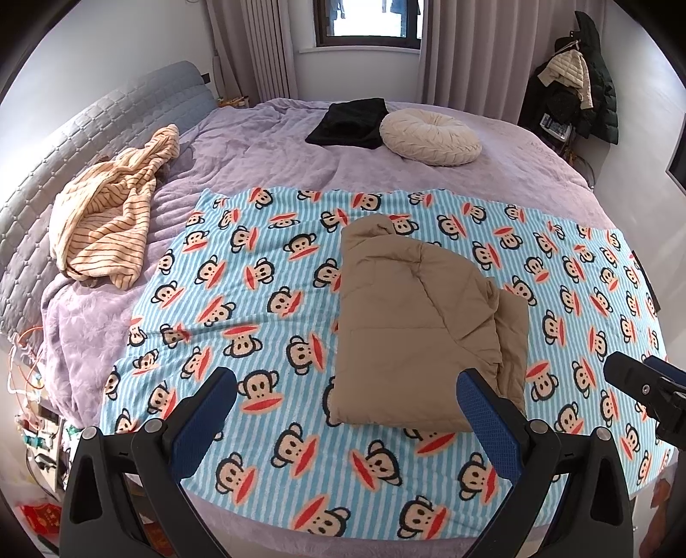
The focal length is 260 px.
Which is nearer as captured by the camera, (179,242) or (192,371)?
(192,371)

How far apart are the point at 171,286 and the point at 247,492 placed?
463 mm

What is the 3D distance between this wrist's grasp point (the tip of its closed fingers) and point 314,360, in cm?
32.3

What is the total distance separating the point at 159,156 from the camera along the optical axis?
66.6 cm

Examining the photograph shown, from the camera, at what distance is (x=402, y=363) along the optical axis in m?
0.319

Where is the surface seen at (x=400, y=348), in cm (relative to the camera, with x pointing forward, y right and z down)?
(33.1, 7.0, 7.1)

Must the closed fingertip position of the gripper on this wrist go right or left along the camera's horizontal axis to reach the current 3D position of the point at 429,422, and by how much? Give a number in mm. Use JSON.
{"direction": "right", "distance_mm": 99}

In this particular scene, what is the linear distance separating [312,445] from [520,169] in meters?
1.098

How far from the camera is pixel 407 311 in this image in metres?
0.360

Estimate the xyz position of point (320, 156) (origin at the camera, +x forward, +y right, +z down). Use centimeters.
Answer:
(83.1, -8.7, -47.7)

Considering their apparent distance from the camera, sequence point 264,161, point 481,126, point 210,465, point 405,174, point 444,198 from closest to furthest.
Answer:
point 210,465 < point 444,198 < point 405,174 < point 264,161 < point 481,126

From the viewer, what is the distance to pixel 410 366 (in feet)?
1.034

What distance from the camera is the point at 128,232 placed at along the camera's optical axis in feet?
1.746

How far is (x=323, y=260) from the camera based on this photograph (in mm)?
564

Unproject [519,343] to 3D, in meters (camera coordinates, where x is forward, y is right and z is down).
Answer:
(0.336, 0.264, 0.076)

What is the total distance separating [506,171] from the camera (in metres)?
0.751

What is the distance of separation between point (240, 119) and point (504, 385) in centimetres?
144.8

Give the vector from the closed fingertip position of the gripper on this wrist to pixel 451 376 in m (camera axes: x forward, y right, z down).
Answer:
(0.168, 0.131, 0.068)

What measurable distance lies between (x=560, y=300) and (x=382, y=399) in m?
0.500

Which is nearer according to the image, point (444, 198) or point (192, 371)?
point (192, 371)

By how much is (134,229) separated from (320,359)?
2.050 ft

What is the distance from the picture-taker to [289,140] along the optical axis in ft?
3.064

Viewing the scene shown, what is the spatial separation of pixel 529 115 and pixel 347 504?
7.513ft

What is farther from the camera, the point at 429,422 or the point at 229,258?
the point at 229,258

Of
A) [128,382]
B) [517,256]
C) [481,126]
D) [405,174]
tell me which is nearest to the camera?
[128,382]

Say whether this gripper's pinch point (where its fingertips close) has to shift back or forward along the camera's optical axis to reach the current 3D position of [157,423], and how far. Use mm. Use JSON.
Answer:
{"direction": "back", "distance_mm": 67}

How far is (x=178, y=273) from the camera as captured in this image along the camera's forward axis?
54.1 centimetres
